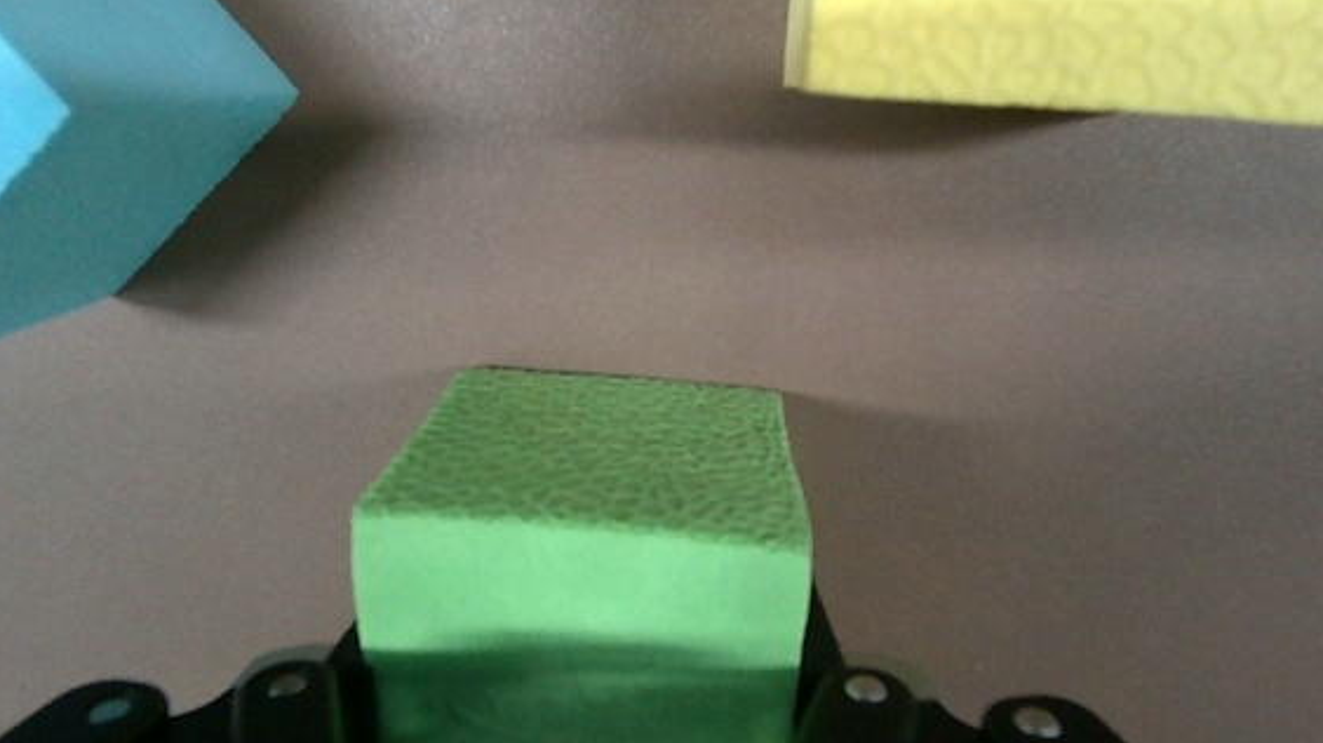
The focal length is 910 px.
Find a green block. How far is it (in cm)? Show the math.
Position in the image: (583, 546)
Edge pixels: (358, 604), (807, 604)
Size in pixels = 807 - 358 = 449 px
Actual size ≈ 5.8 cm
Distance from the camera = focal length * actual size / size in pixels = 910 * 5.8 / 449 = 11.8 cm
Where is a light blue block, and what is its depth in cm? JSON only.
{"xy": [85, 92], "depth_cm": 11.4}
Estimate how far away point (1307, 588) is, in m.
0.169
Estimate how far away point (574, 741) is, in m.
0.122
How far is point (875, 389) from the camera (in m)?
0.168
